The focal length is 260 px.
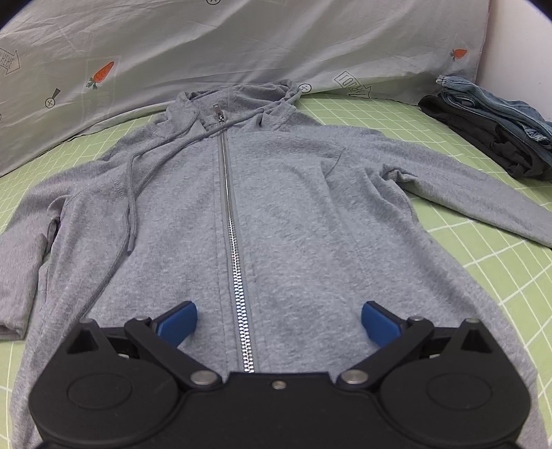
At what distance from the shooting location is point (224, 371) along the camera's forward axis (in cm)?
11.8

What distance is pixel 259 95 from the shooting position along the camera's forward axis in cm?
41.6

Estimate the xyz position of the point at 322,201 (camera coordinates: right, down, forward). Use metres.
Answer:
(0.033, -0.031, 0.206)

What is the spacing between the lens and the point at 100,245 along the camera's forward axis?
0.575ft

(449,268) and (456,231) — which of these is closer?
(449,268)

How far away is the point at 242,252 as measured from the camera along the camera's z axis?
0.175 meters

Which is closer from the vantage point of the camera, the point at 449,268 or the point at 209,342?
the point at 209,342

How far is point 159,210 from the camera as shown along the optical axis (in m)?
0.204

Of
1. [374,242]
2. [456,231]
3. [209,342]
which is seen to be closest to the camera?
[209,342]

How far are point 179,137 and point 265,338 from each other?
288 millimetres

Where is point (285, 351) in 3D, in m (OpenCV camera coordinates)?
(0.002, 0.059, 0.127)

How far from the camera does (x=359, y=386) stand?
0.170 feet

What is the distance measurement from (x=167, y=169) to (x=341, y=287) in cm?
21.4

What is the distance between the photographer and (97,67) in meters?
0.330

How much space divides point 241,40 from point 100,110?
332mm

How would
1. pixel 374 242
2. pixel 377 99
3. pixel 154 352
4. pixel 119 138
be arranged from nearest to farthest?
pixel 154 352 → pixel 374 242 → pixel 119 138 → pixel 377 99

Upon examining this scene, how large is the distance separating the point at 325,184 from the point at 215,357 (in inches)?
6.45

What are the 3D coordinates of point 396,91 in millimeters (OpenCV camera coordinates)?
(279, -361, 503)

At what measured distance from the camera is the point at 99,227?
189mm

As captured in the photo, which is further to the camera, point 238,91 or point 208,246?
point 238,91

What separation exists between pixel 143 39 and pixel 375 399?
59.4 centimetres

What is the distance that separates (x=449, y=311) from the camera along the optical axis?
0.141m

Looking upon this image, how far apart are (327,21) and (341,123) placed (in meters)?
0.263
